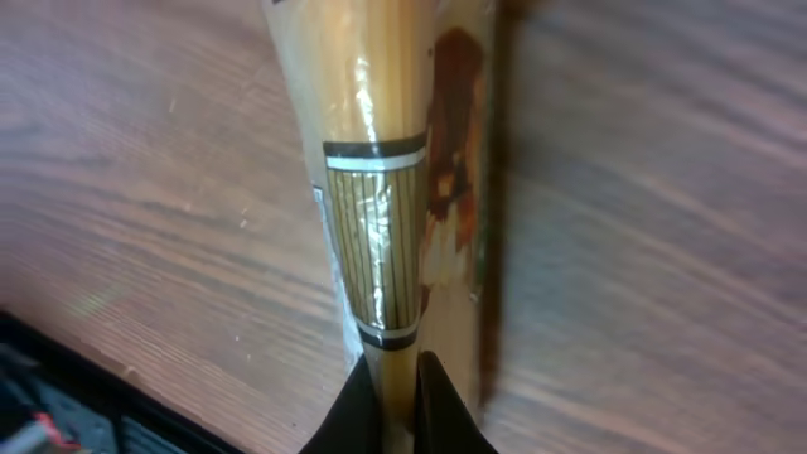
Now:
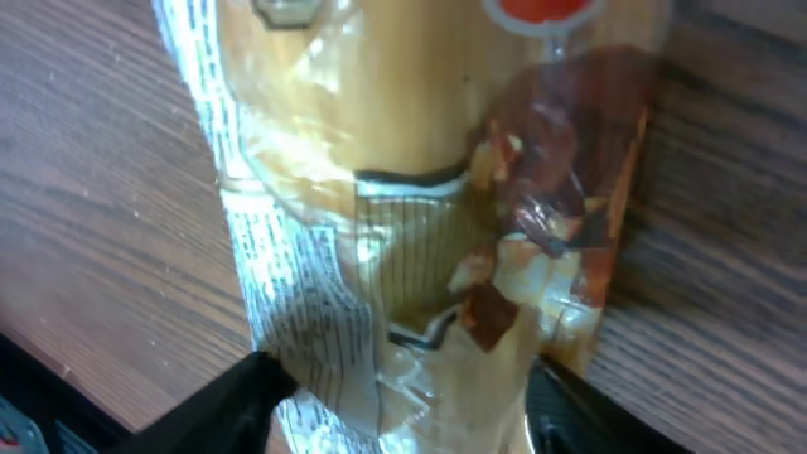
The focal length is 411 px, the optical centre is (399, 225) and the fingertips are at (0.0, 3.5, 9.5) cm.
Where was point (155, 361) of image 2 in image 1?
[238, 355]
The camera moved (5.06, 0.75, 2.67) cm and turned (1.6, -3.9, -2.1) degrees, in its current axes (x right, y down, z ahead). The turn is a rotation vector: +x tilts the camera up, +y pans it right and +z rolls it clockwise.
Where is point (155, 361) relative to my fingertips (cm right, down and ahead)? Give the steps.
Match in image 1: (238, 355)
Lens distortion: small
Without the rotation = (238, 355) rotated by (-1.6, 3.9, 2.1) degrees = (263, 359)
Shift in x = 263 - 155 = 108 px
Pixels from centre = 263 - 399 = -136 px
Depth = (focal length · move right - pixels from centre · move ahead) / shift = (411 · 5.06 - (-136) · 2.67) / 108 = (2079.66 - (-363.12)) / 108 = 2442.78 / 108 = 22.6 cm
Right of the camera ≈ -13.6 cm
Down from the camera ≈ 7.6 cm
Offset = (right, down, depth) - fingertips = (-13.6, 7.6, 22.6) - (0.0, 3.5, 9.5) = (-13.6, 4.1, 13.1) cm
Would the fingertips close on that exact spot? no
